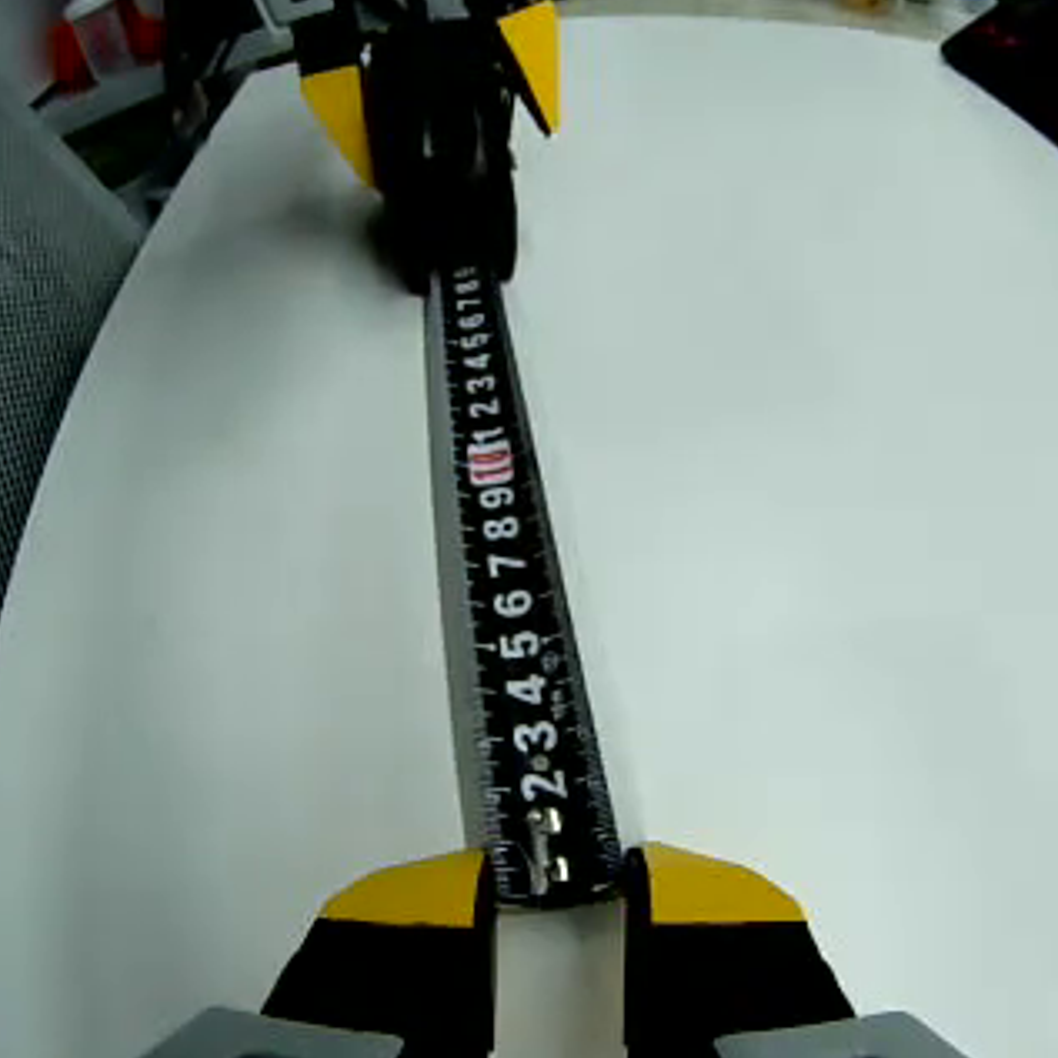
How wide does the black tape measure measure?
Looks like 26 mm.

The black tape measure — depth?
Its depth is about 118 mm.

